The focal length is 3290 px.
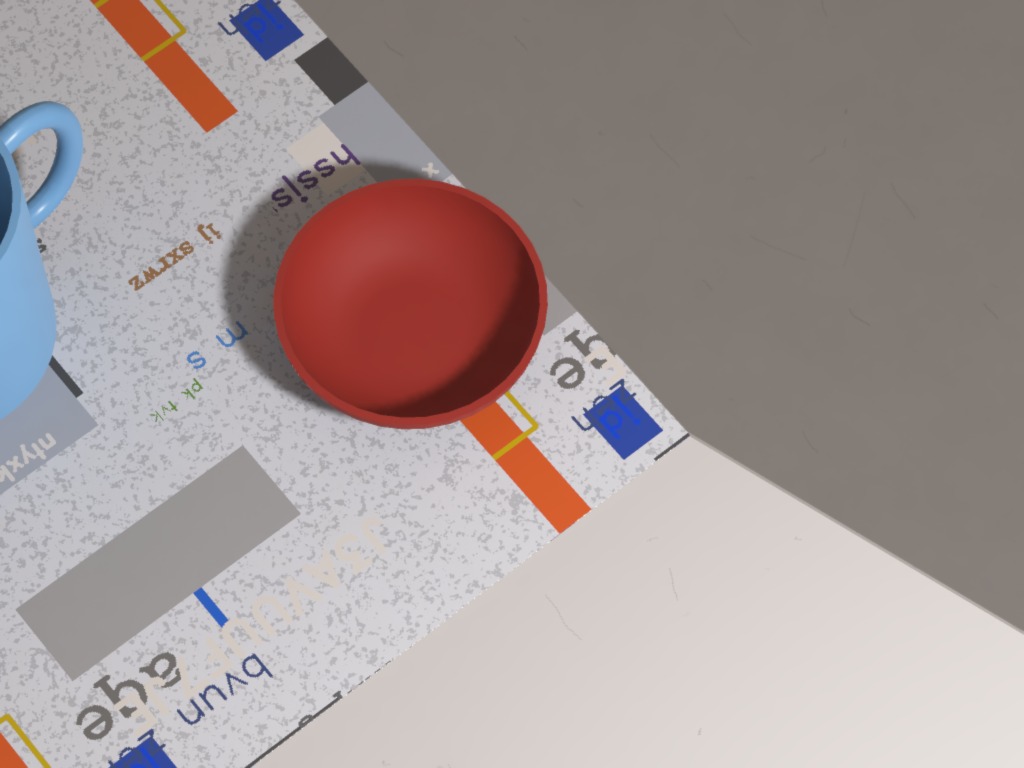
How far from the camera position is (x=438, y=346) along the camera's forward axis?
4.097 ft

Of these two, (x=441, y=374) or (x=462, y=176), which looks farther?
(x=462, y=176)

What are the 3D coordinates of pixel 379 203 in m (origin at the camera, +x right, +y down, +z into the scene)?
(-0.050, -0.069, 1.253)

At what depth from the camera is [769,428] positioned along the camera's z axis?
2260 mm

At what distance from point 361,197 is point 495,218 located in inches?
2.02

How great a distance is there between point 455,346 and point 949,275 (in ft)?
3.649

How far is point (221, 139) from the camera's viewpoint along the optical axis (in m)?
1.290

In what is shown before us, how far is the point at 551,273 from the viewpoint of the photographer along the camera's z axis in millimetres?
2309

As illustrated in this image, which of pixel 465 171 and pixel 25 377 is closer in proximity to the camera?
pixel 25 377

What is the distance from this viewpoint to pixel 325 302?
4.108 ft

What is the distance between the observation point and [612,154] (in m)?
2.349

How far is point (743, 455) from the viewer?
225.1 centimetres

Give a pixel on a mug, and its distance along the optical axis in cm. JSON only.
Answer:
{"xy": [21, 252], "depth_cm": 117.1}

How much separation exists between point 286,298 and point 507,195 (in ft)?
3.633

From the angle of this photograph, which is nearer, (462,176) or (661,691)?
(661,691)

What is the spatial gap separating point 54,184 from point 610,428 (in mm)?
229

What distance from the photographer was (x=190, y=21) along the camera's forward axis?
1.313 metres

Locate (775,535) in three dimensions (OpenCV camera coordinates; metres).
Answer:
(0.098, 0.056, 1.222)
